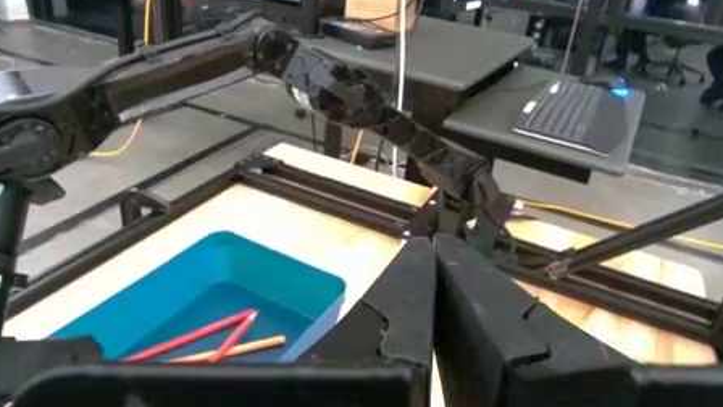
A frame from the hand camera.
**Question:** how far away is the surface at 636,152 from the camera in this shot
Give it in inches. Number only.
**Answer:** 127.7

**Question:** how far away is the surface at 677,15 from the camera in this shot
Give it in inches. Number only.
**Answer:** 118.1

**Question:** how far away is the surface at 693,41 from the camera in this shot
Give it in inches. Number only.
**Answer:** 118.9

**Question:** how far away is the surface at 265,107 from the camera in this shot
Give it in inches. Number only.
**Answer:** 139.0

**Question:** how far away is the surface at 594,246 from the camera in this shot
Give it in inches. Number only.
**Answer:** 25.9

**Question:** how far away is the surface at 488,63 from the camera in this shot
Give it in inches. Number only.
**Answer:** 46.4

